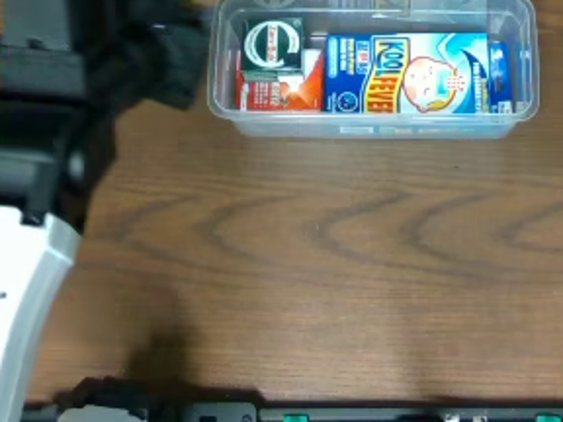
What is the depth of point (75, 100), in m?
0.507
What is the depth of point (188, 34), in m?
0.612
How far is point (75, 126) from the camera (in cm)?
47.3
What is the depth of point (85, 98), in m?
0.506
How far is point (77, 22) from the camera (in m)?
0.504
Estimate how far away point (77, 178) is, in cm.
47.1
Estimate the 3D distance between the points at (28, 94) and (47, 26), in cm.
4.6
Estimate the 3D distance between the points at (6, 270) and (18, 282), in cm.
0.8
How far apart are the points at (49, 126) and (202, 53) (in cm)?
16.4
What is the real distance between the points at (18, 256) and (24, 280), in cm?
1.2
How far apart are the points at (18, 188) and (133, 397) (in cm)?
30.8
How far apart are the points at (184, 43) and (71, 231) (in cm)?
17.6
